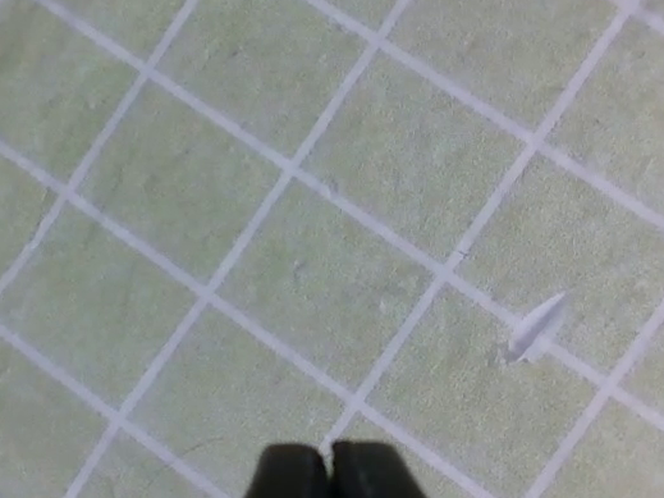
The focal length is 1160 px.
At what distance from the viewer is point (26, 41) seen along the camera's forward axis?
1.038ft

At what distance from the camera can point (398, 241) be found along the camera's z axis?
29.8 centimetres

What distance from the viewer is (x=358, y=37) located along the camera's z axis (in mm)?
302

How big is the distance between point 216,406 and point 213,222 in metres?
0.048

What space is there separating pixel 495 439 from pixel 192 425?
0.078 m

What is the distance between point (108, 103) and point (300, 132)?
0.054 meters

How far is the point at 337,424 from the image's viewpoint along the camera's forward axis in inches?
11.74

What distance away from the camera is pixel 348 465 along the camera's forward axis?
0.109 meters

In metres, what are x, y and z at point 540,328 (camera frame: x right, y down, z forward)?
(0.052, 0.020, 0.292)

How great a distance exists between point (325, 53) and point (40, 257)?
95 mm

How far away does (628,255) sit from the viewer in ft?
0.949

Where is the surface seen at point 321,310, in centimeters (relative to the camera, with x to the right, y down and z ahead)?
(-0.3, 1.6, 30.0)

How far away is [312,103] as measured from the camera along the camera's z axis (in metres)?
0.303

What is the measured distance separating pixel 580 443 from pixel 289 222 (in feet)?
0.300

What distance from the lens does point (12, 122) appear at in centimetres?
31.6

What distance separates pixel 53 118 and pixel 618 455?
17.2 centimetres

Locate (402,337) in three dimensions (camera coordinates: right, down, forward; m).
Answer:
(0.018, 0.023, 0.297)

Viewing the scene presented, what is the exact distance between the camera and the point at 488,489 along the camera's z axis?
29.2cm
